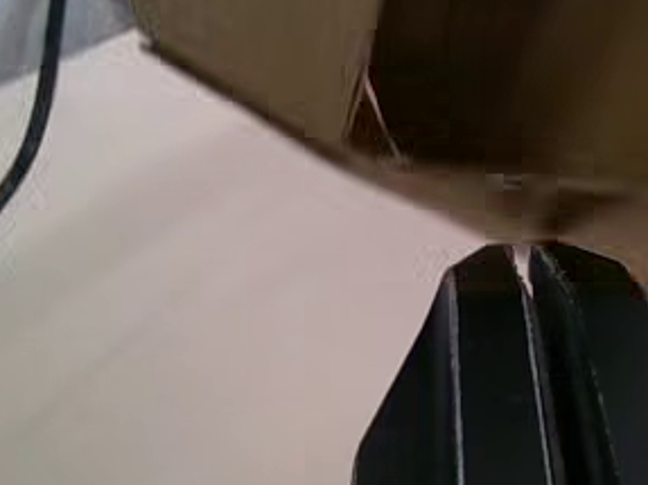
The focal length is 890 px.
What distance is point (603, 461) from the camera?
61 millimetres

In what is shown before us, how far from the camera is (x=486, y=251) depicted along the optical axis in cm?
9.0

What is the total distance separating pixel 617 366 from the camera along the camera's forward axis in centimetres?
6.7

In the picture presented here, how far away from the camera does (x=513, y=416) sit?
6.5 centimetres

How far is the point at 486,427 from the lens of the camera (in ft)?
0.210
